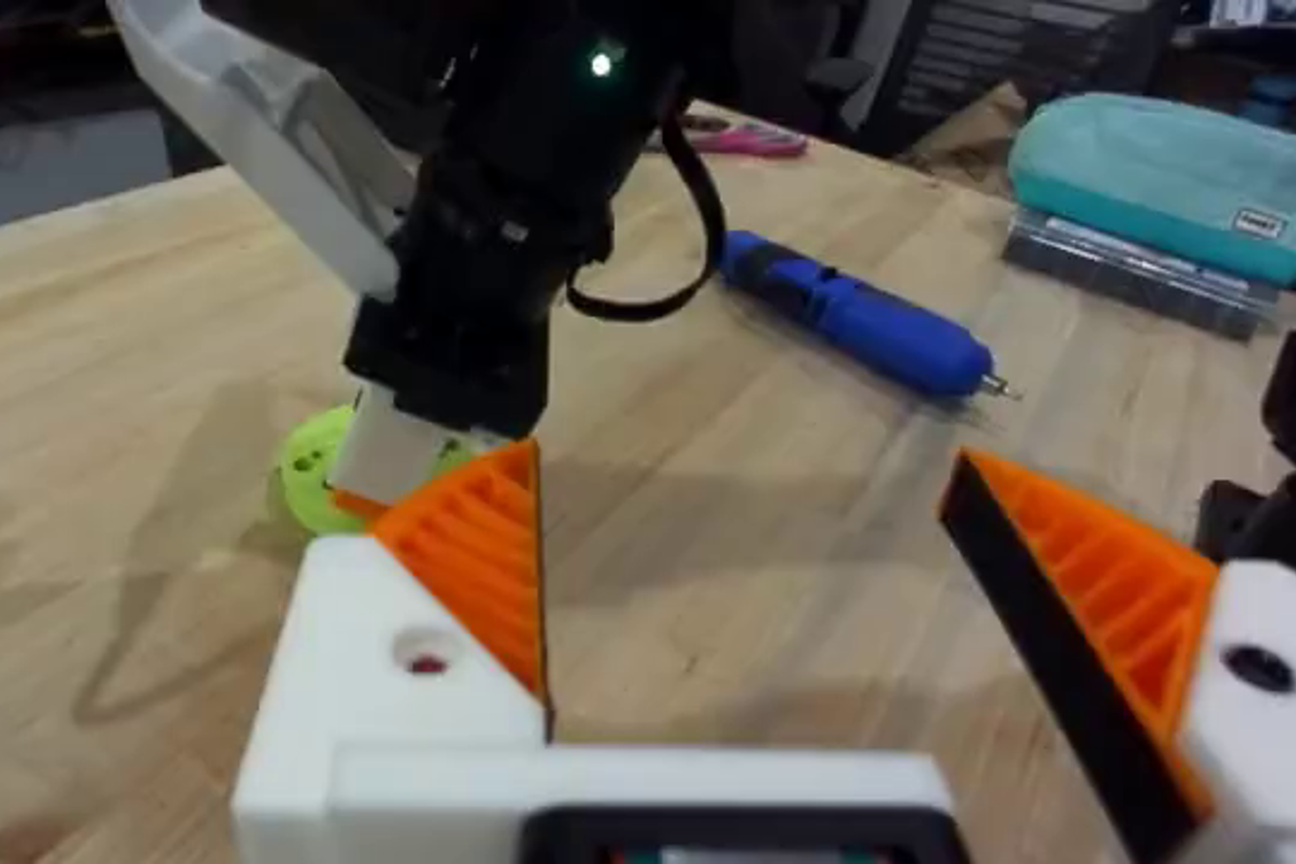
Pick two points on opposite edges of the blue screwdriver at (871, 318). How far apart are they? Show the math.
Real size ≈ 4.3 cm
Edges: (854, 358), (882, 294)
Size in pixels = √((882 - 854)² + (358 - 294)²) = 70 px
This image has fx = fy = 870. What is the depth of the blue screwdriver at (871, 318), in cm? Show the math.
Depth = focal length × real size / size in pixels = 870 × 4.3 / 70 = 53.4 cm
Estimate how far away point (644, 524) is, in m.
0.421
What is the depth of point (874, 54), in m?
2.447
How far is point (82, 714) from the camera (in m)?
0.308
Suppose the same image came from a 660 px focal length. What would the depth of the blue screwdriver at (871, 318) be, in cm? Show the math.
Depth = focal length × real size / size in pixels = 660 × 4.3 / 70 = 40.5 cm
